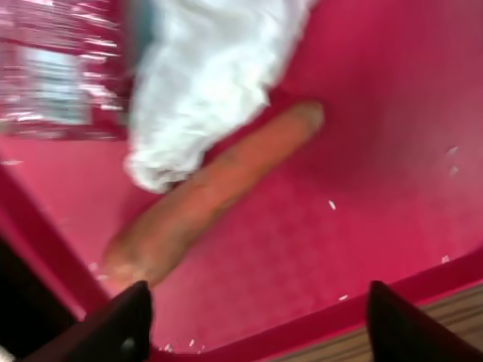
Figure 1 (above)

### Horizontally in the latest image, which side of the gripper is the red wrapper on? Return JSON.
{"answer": "left"}

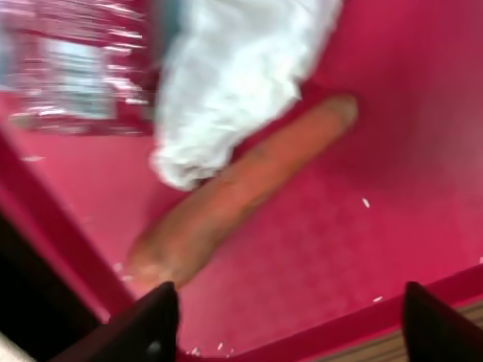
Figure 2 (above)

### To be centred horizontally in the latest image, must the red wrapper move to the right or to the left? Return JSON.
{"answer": "right"}

